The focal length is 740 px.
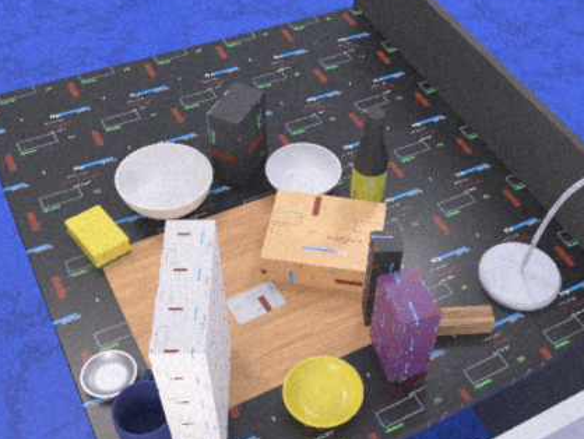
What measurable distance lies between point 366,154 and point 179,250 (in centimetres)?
43.9

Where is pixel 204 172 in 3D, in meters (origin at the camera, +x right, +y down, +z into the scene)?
(-0.157, -0.085, 1.375)

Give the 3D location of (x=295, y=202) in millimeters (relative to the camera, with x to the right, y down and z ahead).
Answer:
(7, -30, 1298)

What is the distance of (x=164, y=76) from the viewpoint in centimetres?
162.5

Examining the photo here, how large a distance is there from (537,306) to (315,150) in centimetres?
51.3

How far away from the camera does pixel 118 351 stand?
3.767ft

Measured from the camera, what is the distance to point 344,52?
5.552 feet

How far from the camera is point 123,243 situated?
1271mm

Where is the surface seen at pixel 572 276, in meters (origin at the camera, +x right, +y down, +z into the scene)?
(0.495, 0.099, 1.260)

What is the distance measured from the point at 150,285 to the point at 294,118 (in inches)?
19.36

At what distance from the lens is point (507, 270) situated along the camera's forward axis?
4.087ft

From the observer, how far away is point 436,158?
146.0 cm

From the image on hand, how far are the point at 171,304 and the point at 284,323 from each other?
36.5 cm

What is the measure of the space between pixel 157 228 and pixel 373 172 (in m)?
0.396

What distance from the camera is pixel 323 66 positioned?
165.6 cm

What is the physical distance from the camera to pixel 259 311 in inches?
47.74

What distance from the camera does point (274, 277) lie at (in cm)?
124.7

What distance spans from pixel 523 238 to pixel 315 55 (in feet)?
2.154
